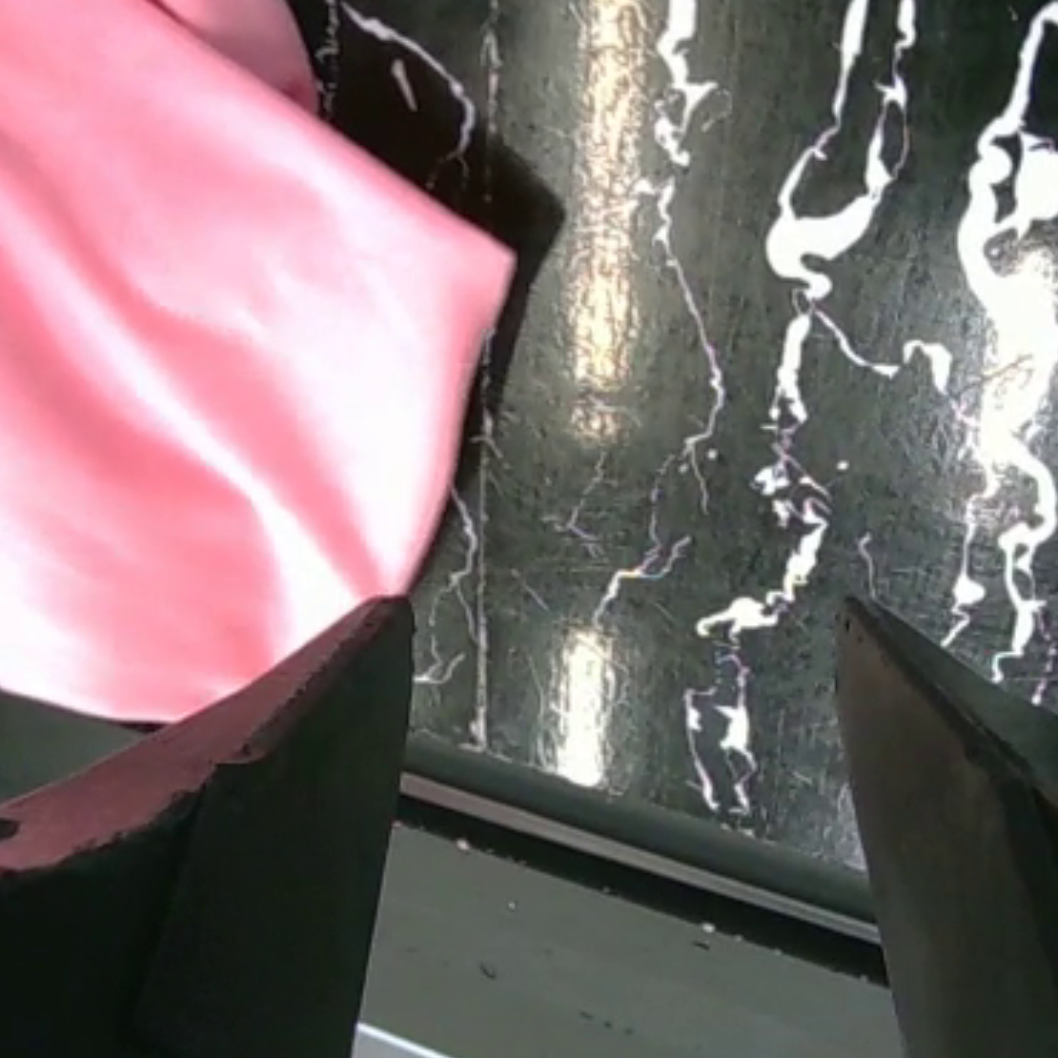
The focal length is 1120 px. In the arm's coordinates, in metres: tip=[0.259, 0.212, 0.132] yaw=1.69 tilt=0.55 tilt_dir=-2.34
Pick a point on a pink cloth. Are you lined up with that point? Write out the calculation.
Pink cloth: at (107, 387)
Where the gripper would land: (816, 340)
Error right in the image ~ -0.153 m
Error up in the image ~ -0.012 m
Image right, in the arm's axes = (cos(yaw), sin(yaw)) = (cos(1.69), sin(1.69)) = (-0.119, 0.993)
Image up, in the arm's axes = (-sin(yaw), cos(yaw)) = (-0.993, -0.119)
Move = error right * image right + error up * image up = -0.153 * (-0.119, 0.993) + (-0.012) * (-0.993, -0.119) = (0.030, -0.151) m
New position = tip + move = (0.259, 0.212) + (0.030, -0.151) = (0.289, 0.061) m
Length of the move = sqrt(0.030**2 + (-0.151)**2) = 0.154 m
Lined up (within 0.02 m)? 0.154 >= 0.02, so no
